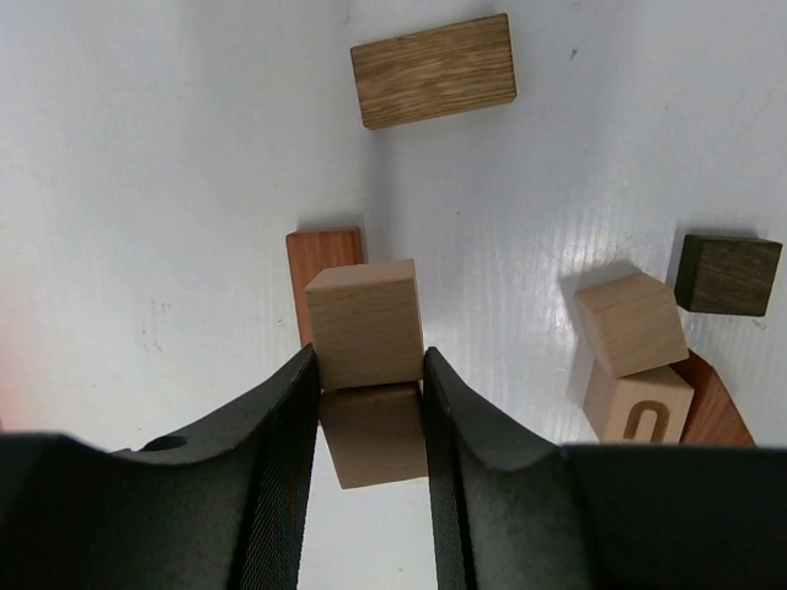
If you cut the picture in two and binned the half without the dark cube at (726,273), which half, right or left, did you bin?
left
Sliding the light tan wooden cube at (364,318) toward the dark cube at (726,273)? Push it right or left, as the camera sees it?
right
